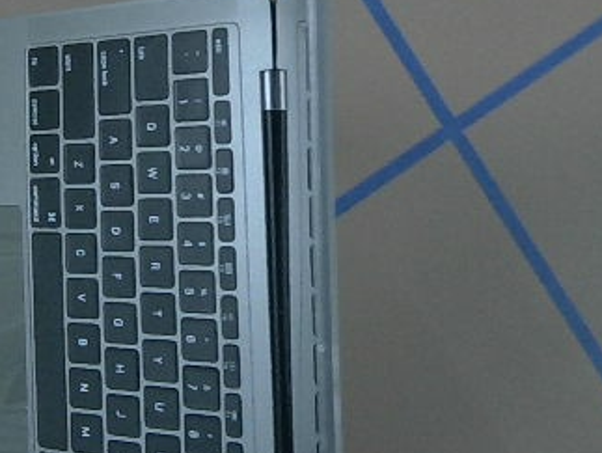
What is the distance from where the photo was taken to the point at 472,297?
0.556 meters

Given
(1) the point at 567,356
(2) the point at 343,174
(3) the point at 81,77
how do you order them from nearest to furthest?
(3) the point at 81,77 < (2) the point at 343,174 < (1) the point at 567,356

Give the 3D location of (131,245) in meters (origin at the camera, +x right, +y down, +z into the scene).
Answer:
(-0.064, 0.007, 0.325)

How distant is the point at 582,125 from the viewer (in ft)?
1.866

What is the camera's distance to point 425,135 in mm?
547

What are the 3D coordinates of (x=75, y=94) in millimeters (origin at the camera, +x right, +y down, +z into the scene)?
(-87, -51, 329)

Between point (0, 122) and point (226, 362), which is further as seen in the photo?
point (0, 122)

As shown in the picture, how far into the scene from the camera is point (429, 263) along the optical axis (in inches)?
21.66

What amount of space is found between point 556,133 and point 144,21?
0.336 meters

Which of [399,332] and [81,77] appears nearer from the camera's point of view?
[81,77]

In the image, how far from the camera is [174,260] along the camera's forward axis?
31.9 cm

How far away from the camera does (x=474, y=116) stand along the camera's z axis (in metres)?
0.554

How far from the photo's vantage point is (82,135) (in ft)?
1.082

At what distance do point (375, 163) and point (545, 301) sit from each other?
5.59 inches

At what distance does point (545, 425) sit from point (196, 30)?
1.244 ft

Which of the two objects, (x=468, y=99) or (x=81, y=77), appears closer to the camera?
(x=81, y=77)

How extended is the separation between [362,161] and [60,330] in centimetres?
25.3

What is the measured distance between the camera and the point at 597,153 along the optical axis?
57.1 cm

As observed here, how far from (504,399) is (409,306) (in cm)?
8.6

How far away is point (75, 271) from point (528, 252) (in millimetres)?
326

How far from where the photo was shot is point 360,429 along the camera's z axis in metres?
0.544

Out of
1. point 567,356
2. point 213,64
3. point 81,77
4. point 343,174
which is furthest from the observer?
point 567,356

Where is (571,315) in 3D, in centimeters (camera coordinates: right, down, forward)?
(17.3, 5.7, 57.0)
